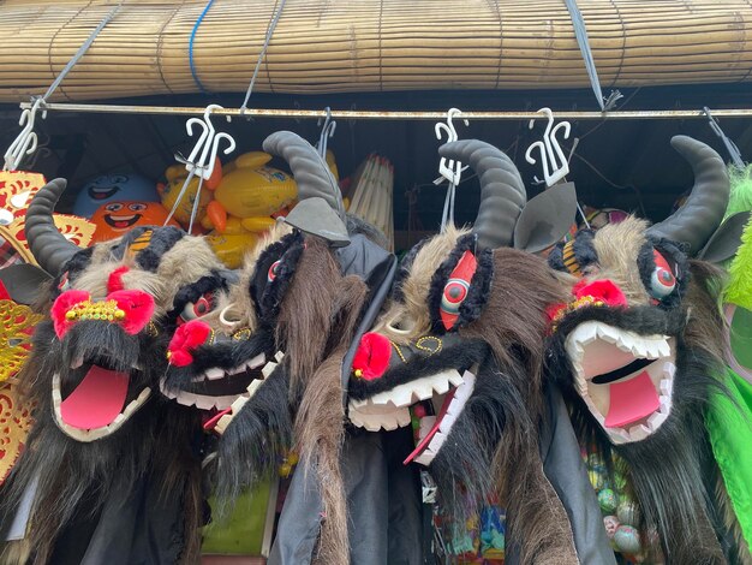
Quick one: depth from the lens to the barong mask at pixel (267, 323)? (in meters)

1.41

